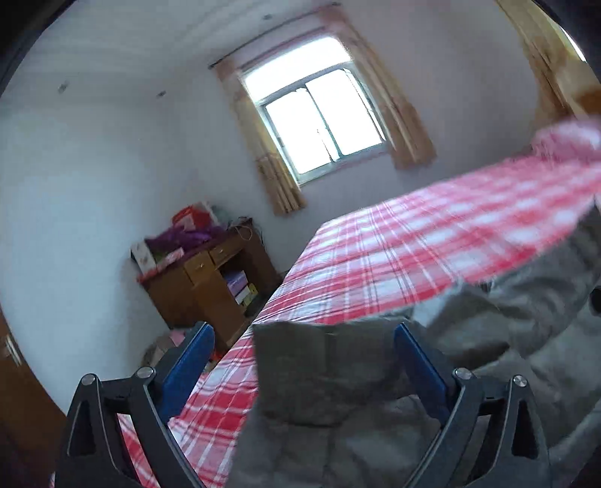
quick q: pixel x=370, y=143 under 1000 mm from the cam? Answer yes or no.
no
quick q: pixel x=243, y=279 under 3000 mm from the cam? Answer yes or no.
yes
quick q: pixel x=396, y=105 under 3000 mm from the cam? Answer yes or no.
yes
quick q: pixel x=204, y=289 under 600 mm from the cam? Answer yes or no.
no
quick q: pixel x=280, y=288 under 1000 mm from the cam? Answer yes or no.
yes
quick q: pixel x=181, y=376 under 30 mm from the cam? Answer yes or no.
no
